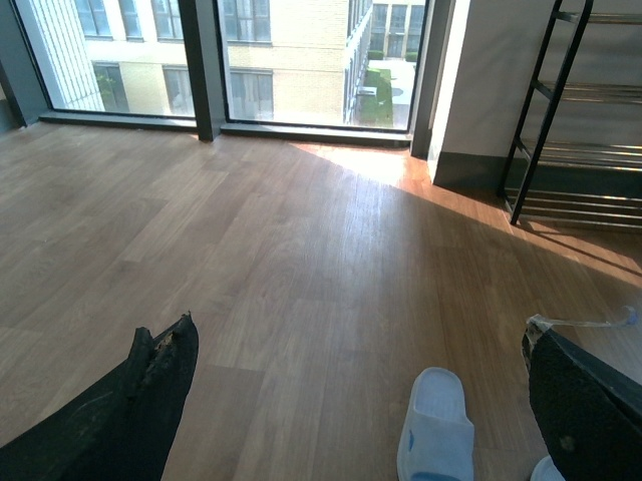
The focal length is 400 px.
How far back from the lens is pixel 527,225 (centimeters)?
110.1 centimeters.
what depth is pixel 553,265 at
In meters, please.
0.942 meters.
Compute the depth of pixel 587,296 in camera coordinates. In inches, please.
33.4 inches.
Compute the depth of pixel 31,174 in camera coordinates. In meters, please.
1.346 meters.
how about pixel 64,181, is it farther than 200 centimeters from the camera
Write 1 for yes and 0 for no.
0
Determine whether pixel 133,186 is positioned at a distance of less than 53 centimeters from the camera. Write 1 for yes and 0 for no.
0
